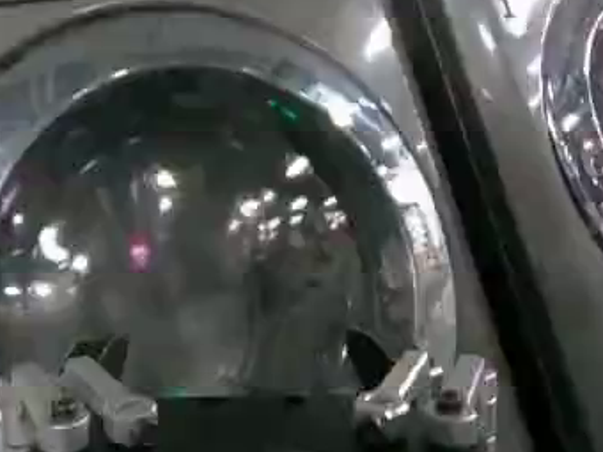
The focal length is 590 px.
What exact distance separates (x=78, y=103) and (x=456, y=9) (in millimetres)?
522

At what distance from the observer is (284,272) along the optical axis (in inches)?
24.40

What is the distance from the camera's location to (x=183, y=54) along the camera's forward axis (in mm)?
552

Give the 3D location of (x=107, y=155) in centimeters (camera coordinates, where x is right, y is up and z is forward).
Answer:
(-18.7, 6.8, 54.2)

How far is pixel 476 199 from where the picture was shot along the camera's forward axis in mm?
796

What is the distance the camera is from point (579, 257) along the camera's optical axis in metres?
0.797

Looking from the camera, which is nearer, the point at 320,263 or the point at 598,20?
the point at 320,263

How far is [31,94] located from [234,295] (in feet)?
0.892

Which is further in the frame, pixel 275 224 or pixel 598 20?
pixel 598 20

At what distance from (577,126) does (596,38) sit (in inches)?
6.89

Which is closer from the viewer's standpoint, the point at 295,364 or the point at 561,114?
the point at 295,364

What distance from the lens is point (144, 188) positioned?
55.9 centimetres

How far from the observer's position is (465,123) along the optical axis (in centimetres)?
78.9

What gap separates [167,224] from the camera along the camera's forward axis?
566 mm

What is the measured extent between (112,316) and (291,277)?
19.2cm

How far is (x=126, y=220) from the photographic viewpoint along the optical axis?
546 mm

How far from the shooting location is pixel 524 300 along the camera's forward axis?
2.563 feet

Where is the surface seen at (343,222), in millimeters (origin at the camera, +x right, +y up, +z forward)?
(43, 4, 660)

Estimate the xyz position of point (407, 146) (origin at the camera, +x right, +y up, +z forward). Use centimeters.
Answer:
(11.5, 9.0, 68.0)

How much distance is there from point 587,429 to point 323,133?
1.533ft

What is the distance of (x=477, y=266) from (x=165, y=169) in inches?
17.24
